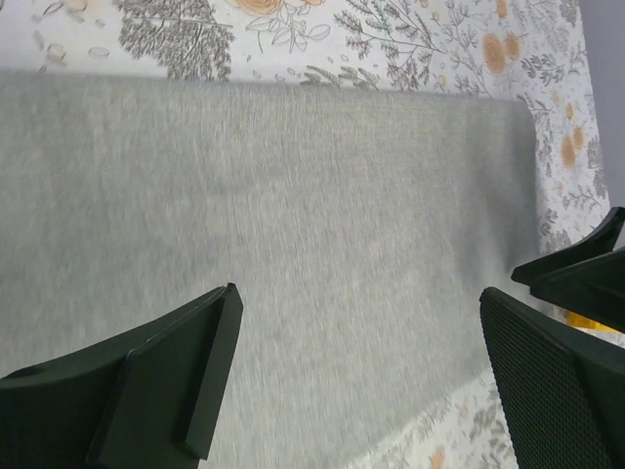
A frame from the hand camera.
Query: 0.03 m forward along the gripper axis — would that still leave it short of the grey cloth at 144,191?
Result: Yep
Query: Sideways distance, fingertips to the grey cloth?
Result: Left 0.105 m
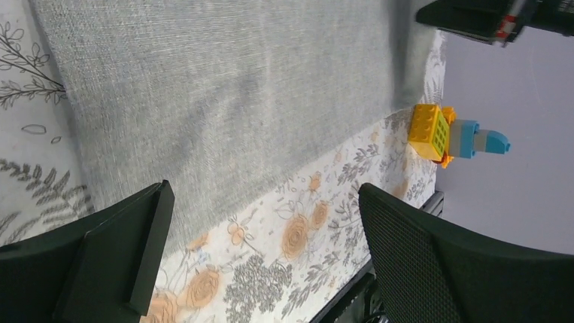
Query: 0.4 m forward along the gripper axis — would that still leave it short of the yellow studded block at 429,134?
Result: Nope
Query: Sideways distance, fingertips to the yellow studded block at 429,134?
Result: Right 0.246 m
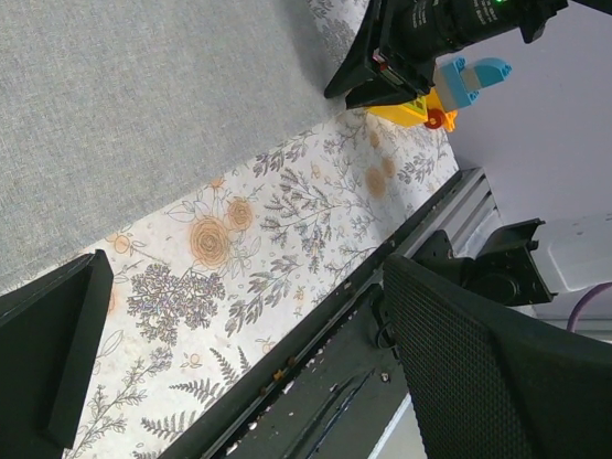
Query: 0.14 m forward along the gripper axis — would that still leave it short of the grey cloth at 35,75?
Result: Yep
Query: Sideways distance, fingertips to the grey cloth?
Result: Left 0.141 m
